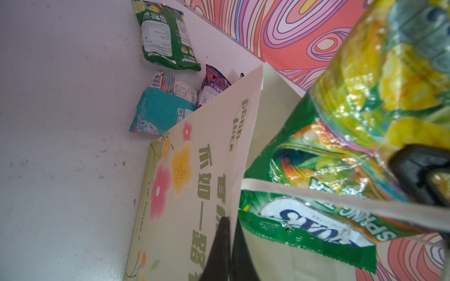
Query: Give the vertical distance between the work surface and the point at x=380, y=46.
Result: Roughly 12.4 inches
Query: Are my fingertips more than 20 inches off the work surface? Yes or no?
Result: No
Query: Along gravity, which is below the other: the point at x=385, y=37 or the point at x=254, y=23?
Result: The point at x=254, y=23
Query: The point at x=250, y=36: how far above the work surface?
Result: Roughly 0.8 inches
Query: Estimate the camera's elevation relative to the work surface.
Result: Roughly 12.4 inches
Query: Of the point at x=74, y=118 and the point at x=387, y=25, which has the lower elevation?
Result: The point at x=74, y=118
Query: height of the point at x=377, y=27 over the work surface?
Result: Roughly 12.4 inches
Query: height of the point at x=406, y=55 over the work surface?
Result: Roughly 12.6 inches
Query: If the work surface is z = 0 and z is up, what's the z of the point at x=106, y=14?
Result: Roughly 0.0 inches
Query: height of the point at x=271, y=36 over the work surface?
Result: Roughly 2.6 inches
